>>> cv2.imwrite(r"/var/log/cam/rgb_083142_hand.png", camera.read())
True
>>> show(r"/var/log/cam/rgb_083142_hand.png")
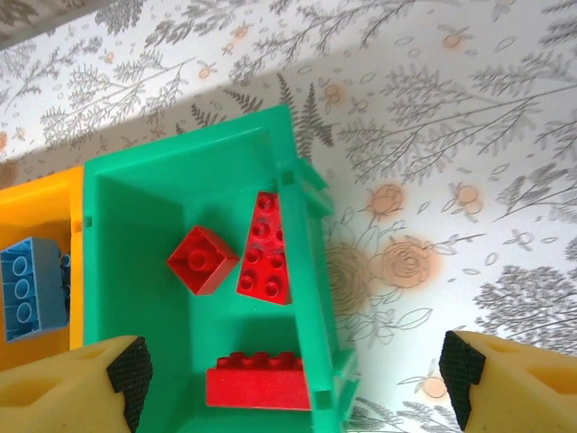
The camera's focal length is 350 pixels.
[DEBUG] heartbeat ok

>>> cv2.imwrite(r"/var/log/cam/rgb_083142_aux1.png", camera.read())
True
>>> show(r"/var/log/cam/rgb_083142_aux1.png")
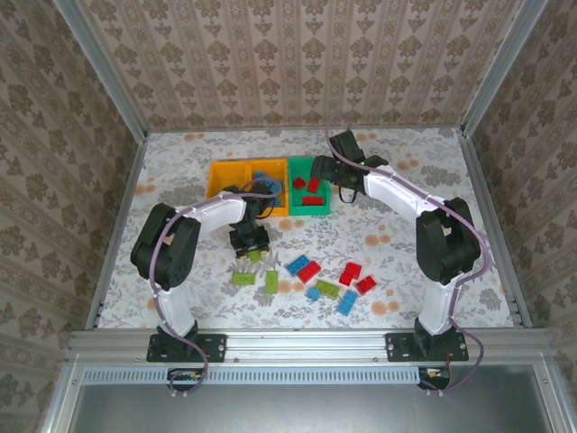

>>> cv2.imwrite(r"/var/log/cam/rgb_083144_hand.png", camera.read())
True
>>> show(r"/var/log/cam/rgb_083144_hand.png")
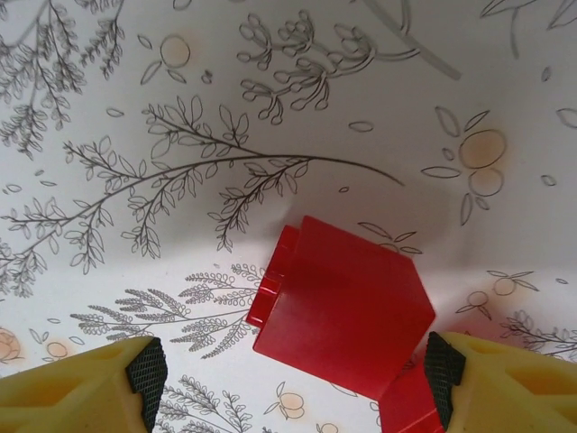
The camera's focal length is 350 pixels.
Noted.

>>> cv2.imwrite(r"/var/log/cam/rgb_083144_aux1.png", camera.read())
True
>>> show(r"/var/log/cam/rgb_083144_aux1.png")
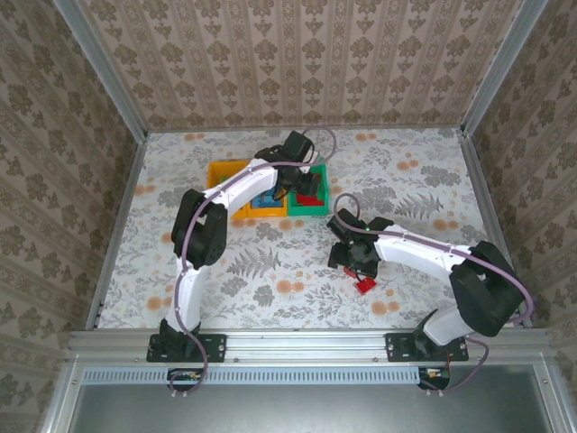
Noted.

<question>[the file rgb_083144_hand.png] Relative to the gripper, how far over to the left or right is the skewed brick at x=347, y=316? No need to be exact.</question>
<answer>The sideways correction needed to align the end effector with the skewed brick at x=347, y=316 is 13 mm to the right.</answer>
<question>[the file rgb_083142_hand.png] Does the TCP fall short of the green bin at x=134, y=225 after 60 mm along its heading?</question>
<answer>Yep.</answer>
